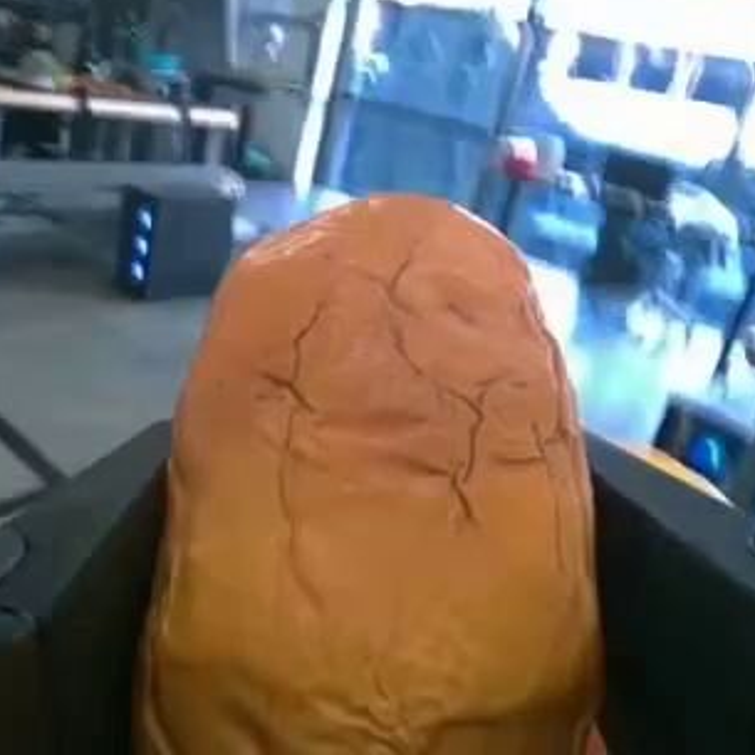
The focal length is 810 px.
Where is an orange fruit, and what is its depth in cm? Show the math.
Location: (370, 481)
Edges: (169, 475), (587, 475)
Size in the image = 587 - 169 = 418 px
Real size ≈ 4.2 cm
Distance from the camera = focal length * real size / size in the image = 810 * 4.2 / 418 = 8.1 cm
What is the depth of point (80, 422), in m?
2.35
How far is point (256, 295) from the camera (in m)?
0.09
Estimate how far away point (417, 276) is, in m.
0.08
